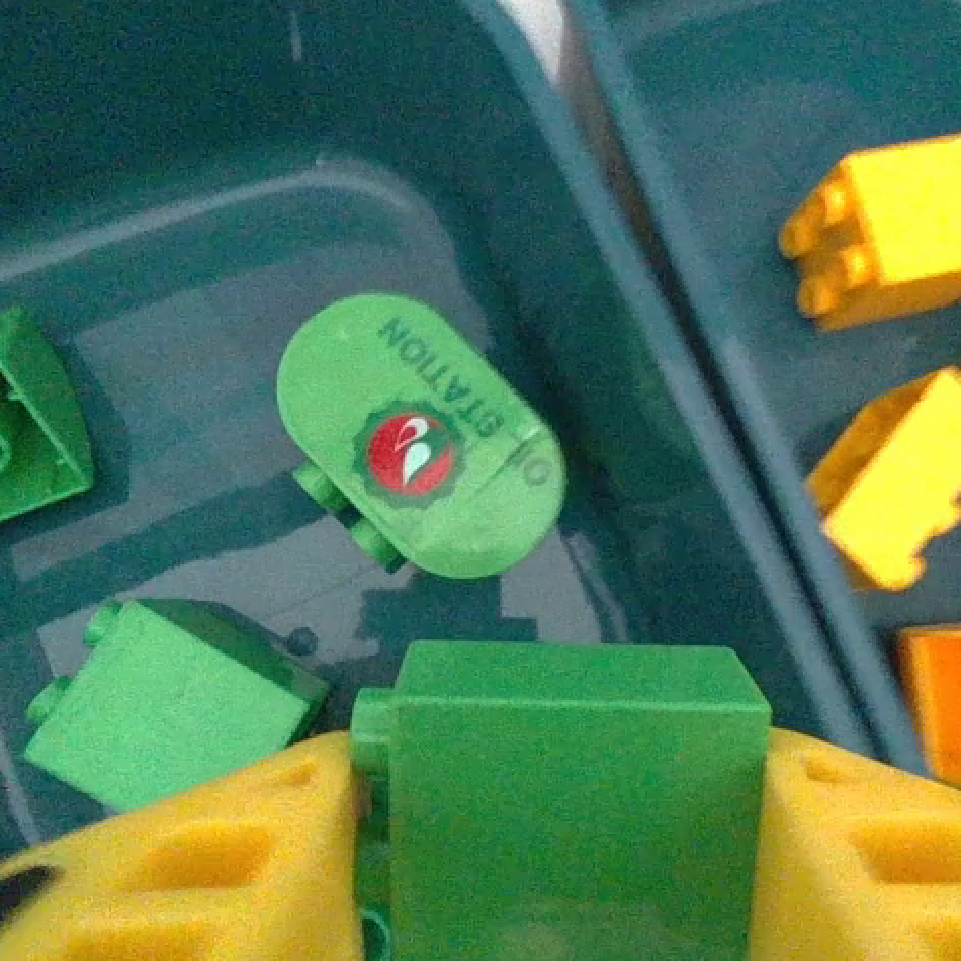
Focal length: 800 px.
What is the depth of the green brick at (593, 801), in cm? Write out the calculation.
Physical size ≈ 3.7 cm
Opposite edges: (389, 801), (759, 801)
Size in the image = 759 - 389 = 370 px
Depth = focal length · physical size / size in the image = 800 · 3.7 / 370 = 8.0 cm
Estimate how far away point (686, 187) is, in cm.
20.6
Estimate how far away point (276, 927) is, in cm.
6.0
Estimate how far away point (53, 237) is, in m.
0.18
